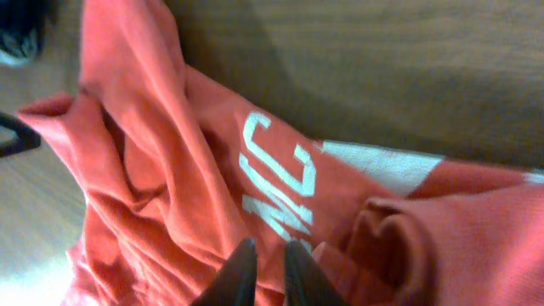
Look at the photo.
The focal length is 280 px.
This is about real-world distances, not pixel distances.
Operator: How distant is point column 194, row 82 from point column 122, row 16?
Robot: 0.047 metres
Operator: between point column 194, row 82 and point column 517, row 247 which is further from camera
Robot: point column 194, row 82
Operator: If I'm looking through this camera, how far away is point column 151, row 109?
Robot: 0.139 metres
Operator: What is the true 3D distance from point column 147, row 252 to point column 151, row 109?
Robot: 0.076 metres
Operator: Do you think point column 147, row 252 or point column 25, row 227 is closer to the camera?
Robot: point column 147, row 252
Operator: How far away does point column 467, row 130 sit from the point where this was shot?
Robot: 0.101 metres
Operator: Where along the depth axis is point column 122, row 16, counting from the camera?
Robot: 0.138 metres
